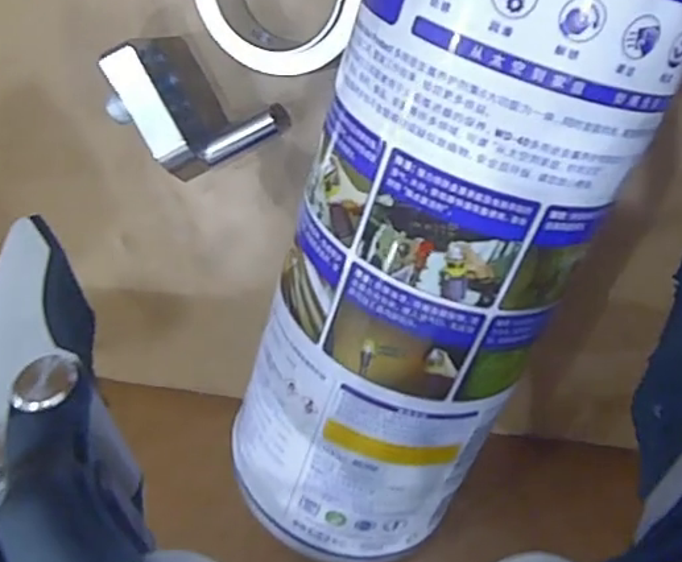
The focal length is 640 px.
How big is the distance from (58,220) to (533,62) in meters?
0.19

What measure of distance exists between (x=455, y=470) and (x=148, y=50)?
0.14 meters

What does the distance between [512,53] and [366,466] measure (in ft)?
0.31

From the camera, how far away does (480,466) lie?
7.81 inches

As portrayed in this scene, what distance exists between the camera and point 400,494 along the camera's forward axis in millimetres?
151

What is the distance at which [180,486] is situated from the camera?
21.2 centimetres

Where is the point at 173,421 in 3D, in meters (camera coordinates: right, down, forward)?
(-0.061, 0.050, 0.240)

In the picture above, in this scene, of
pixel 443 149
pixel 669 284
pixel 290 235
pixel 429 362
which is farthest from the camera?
pixel 290 235

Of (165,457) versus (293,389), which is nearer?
(293,389)

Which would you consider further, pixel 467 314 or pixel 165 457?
pixel 165 457

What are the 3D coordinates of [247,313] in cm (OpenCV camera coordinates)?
(-3.3, 1.1, 22.5)

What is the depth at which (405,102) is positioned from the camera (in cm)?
10.6

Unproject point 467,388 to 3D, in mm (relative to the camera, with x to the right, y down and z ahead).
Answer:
(25, 22, 133)

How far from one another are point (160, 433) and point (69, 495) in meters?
0.17

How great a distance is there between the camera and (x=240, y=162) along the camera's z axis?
0.20 meters

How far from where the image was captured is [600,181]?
107 millimetres

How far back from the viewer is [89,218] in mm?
228

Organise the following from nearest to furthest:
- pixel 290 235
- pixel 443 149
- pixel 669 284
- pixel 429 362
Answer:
pixel 443 149
pixel 429 362
pixel 669 284
pixel 290 235

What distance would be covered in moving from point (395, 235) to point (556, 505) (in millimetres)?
110

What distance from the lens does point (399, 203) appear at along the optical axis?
0.372 ft

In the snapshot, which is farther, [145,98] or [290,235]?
[290,235]

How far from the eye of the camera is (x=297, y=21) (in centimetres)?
16.8

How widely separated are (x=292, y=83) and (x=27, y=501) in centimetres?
13.1
